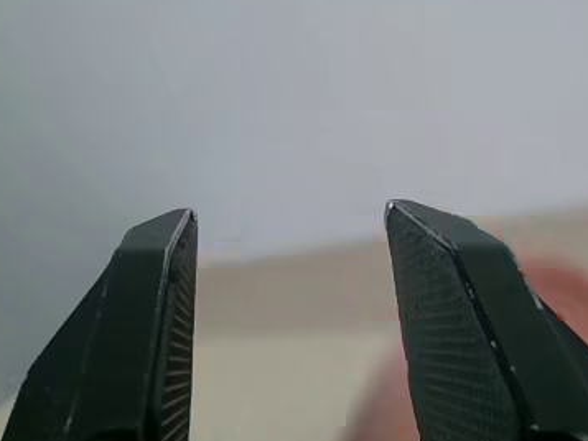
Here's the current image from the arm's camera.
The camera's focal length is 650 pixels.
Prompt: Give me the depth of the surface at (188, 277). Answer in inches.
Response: Roughly 3.4 in

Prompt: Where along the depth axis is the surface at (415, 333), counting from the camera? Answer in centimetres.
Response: Roughly 9.0 cm

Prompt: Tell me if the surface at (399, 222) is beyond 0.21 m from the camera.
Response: No

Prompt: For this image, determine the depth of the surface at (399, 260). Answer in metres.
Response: Roughly 0.097 m

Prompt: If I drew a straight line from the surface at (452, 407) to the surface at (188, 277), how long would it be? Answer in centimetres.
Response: Roughly 3.6 cm

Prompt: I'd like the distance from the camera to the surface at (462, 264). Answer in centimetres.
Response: Roughly 7.5 cm

